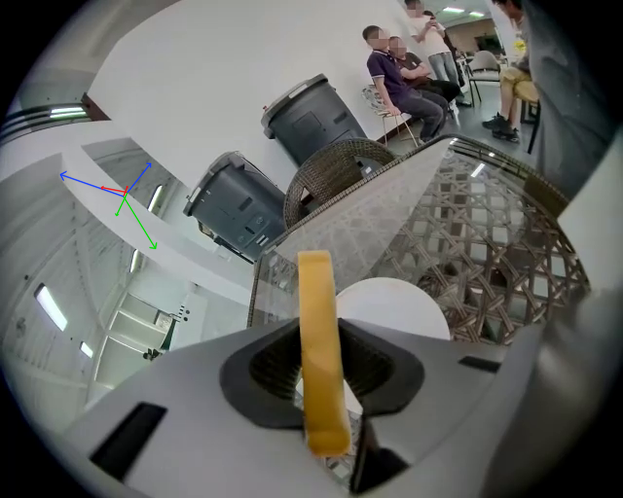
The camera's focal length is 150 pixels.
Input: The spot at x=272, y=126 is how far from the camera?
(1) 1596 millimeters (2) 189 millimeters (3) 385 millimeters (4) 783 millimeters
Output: (4)
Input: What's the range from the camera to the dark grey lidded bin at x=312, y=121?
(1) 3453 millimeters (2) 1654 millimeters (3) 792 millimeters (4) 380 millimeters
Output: (3)
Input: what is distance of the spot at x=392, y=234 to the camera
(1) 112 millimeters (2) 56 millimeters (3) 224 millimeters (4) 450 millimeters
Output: (3)
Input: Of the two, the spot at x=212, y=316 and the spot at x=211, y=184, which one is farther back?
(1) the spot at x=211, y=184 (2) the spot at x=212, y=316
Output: (2)
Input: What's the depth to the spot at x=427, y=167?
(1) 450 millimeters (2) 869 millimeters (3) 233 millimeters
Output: (3)
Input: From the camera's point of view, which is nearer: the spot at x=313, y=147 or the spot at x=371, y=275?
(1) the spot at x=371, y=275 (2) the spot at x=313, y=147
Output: (1)
